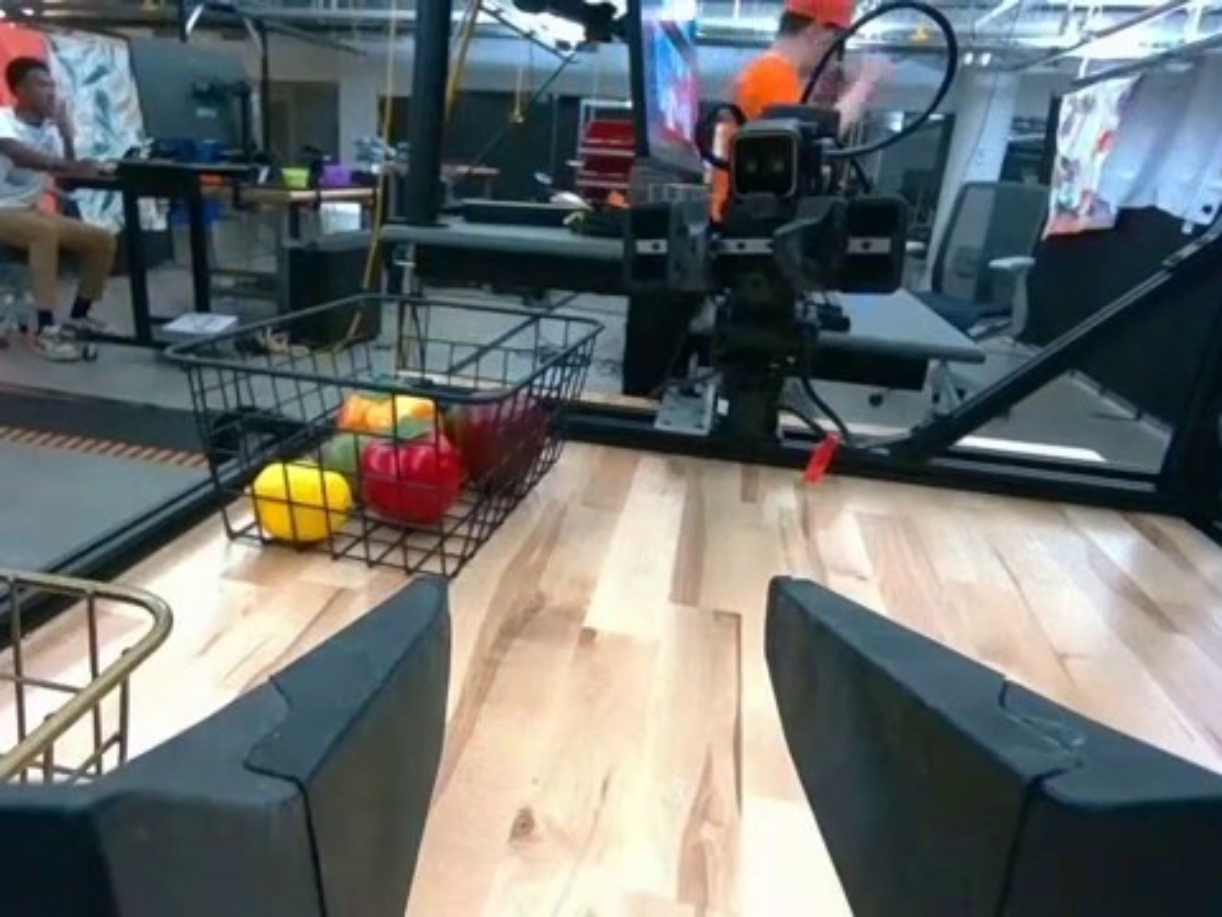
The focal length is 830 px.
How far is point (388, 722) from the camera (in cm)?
7.6
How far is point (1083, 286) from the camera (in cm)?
431.1
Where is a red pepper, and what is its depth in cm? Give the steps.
Position in the image: (413, 472)
Opposite edges: (362, 472), (464, 472)
Apparent size = 464 - 362 = 102 px
Real size ≈ 6.9 cm
Distance from the camera = focal length · real size / apparent size = 830 · 6.9 / 102 = 56.1 cm
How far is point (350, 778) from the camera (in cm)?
6.7
